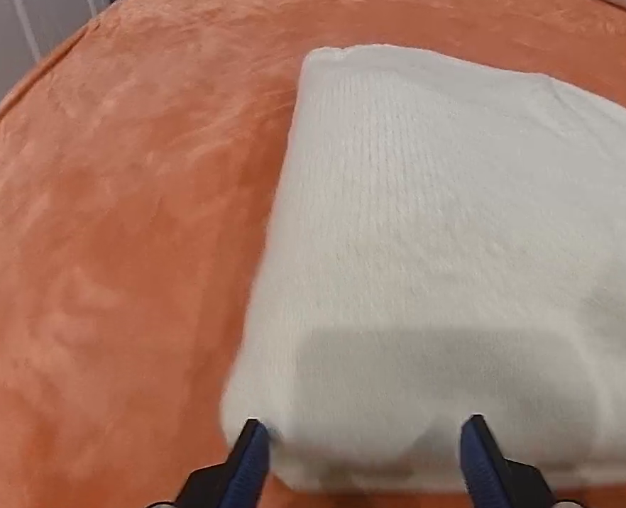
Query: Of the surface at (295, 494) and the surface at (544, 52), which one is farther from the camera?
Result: the surface at (544, 52)
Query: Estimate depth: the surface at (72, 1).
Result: 1188 mm
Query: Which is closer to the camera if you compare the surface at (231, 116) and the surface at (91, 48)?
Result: the surface at (231, 116)
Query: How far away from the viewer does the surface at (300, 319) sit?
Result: 139 mm
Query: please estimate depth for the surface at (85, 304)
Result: 224 mm
